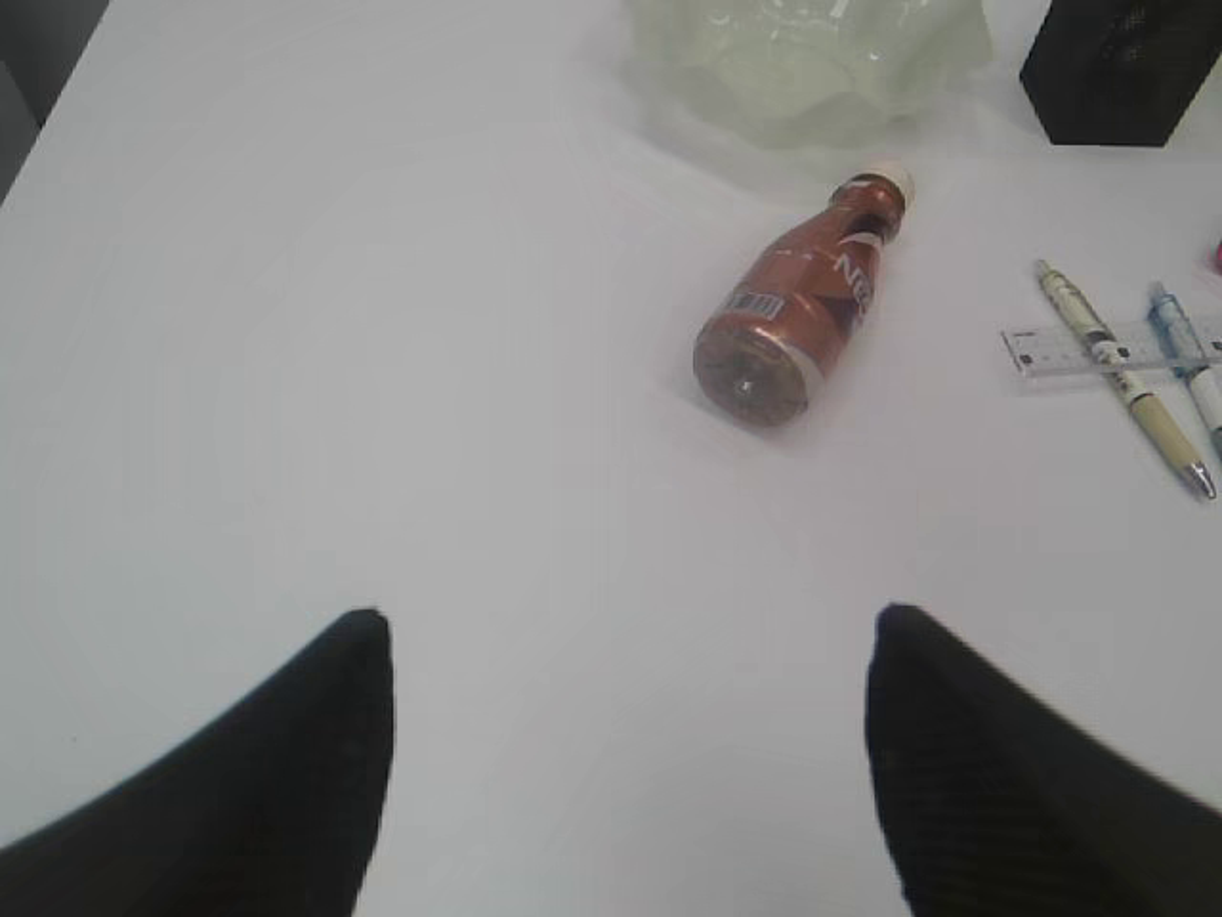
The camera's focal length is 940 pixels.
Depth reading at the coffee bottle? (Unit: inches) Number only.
15.4

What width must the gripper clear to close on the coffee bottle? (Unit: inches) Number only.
2.1

